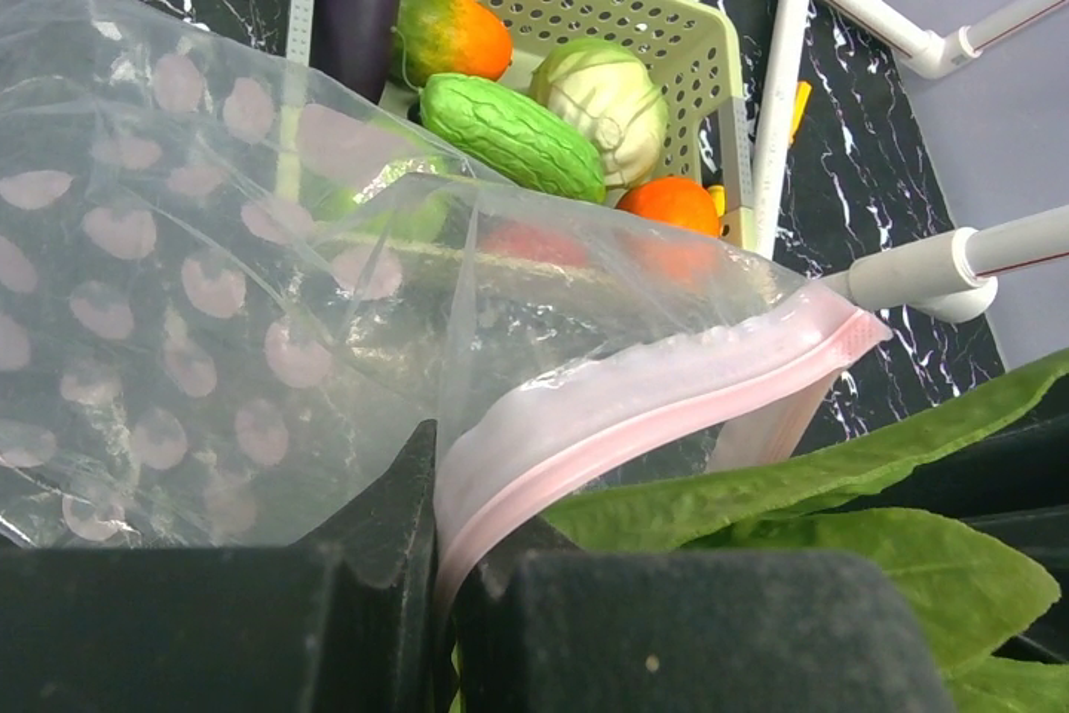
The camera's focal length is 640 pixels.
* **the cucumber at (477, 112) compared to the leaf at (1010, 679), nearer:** The leaf.
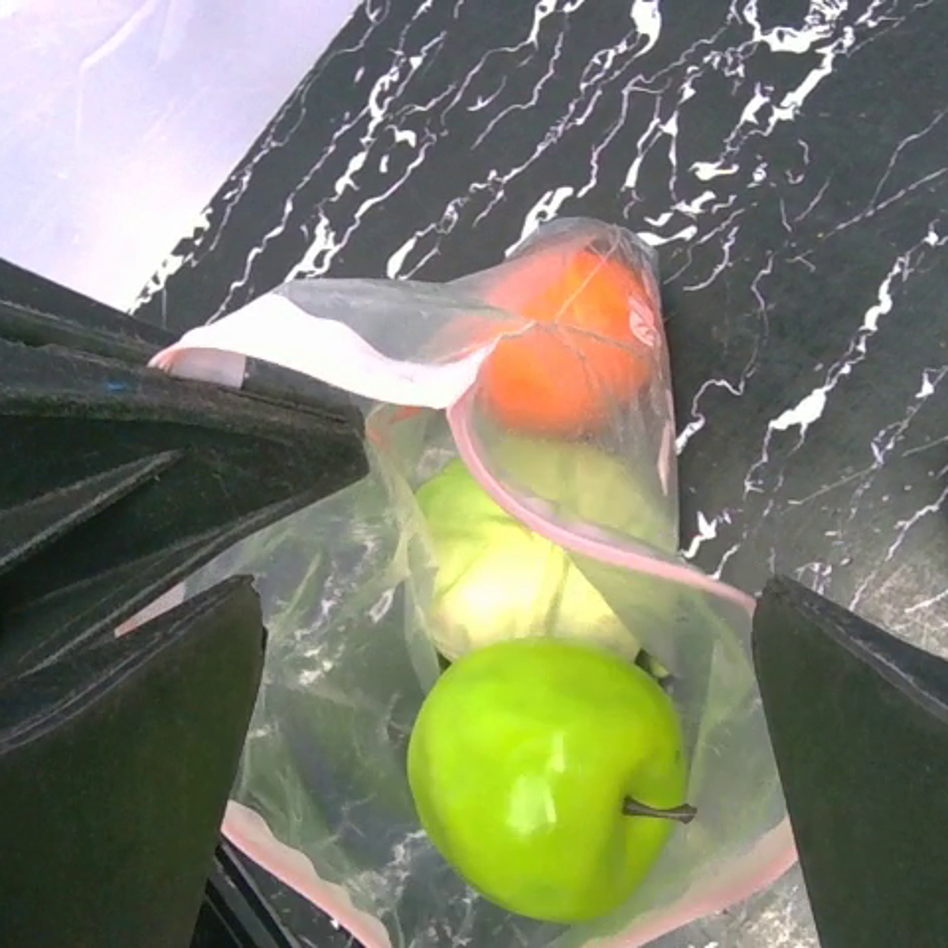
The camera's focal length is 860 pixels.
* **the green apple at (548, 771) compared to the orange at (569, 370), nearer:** The green apple.
